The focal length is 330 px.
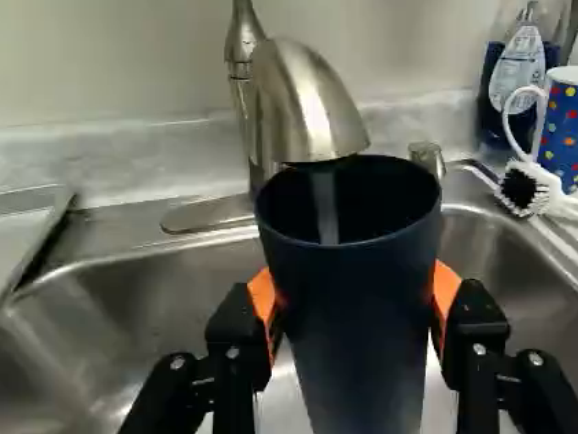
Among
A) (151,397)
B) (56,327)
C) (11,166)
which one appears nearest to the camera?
(151,397)

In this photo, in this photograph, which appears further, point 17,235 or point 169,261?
point 17,235

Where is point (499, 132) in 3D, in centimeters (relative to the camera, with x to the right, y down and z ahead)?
(30.1, -12.2, 42.1)

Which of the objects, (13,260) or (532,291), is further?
(13,260)

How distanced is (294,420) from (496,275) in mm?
307

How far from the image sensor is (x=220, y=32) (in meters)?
0.41

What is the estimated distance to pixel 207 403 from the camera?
0.403 feet

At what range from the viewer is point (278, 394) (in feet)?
1.44

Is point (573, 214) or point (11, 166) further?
point (11, 166)

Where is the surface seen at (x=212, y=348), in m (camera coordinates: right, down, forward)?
(-0.027, 0.048, 0.130)

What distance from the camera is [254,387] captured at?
13.3 cm

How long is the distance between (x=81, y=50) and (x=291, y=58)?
353 mm

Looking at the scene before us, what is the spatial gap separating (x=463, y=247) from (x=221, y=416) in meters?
0.38

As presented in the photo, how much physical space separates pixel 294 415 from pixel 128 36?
490 mm

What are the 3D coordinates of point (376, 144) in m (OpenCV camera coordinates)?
(0.131, -0.108, 0.471)

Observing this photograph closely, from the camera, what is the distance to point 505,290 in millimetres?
358

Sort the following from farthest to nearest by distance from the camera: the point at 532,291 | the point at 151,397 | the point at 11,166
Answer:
the point at 11,166, the point at 532,291, the point at 151,397

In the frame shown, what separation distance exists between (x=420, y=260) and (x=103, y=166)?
463mm

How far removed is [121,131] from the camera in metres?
0.45

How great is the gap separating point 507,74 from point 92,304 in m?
0.57

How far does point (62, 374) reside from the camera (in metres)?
0.37

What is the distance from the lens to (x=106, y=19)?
0.40m

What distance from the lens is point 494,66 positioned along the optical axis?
15.39 inches
